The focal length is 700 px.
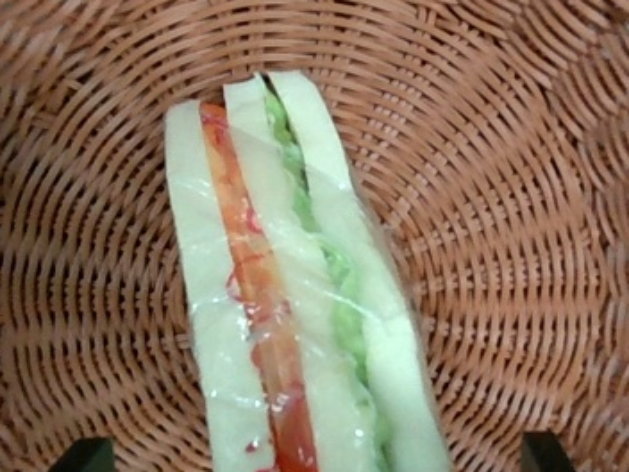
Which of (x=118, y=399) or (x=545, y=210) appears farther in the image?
(x=118, y=399)

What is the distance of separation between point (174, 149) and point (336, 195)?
0.051 meters

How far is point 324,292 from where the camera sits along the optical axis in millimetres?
167

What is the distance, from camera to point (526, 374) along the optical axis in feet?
0.796

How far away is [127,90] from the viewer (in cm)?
24.1

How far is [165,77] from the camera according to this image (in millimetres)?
241

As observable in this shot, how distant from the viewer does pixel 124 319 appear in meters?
0.254

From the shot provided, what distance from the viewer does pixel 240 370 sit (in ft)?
0.536

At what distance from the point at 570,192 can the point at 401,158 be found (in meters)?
0.061

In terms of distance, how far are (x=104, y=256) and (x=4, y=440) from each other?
0.072m

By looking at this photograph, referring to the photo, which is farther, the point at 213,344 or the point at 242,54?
the point at 242,54

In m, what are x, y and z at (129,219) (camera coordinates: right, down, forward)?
(-0.063, -0.006, 0.249)

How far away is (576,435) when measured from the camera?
244 mm

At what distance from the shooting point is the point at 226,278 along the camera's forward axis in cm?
17.2

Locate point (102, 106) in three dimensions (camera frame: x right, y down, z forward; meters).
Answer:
(-0.070, -0.044, 0.242)

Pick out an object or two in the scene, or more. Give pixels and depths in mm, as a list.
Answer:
- sandwich (302, 358): 162 mm

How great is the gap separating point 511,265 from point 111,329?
0.141m
